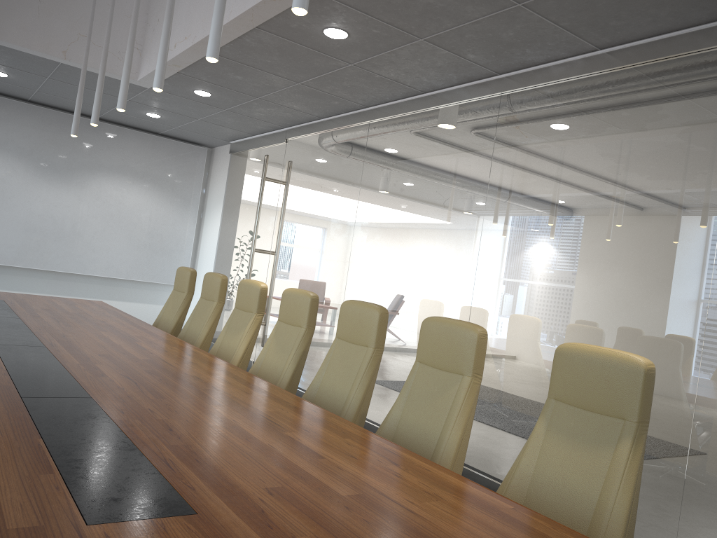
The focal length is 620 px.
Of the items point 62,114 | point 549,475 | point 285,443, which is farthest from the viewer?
point 62,114

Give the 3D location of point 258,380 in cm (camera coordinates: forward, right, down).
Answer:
(349, -56, 62)

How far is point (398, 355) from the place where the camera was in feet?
20.3

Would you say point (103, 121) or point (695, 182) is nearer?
point (695, 182)

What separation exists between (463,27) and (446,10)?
294 millimetres

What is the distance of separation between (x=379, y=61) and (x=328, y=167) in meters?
2.34

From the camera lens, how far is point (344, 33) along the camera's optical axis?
5.02 metres

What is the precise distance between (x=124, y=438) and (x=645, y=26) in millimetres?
4087

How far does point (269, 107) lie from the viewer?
7.77 m

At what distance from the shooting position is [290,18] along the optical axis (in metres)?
4.92

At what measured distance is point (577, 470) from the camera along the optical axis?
2452mm

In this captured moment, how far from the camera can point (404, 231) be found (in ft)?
20.9

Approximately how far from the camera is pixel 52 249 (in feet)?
31.8

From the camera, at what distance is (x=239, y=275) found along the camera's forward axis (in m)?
9.51

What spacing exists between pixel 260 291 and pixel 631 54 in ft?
10.8

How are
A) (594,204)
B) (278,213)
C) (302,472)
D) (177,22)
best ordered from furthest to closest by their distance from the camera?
(278,213)
(177,22)
(594,204)
(302,472)

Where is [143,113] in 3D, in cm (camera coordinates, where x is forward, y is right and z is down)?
(920, -318, -230)

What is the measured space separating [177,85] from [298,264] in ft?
8.59

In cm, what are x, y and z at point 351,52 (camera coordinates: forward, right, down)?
(548, -6, -191)

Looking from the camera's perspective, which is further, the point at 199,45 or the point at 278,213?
the point at 278,213

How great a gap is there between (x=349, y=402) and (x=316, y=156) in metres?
5.04

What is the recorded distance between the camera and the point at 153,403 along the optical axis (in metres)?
2.61

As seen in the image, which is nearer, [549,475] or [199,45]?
[549,475]
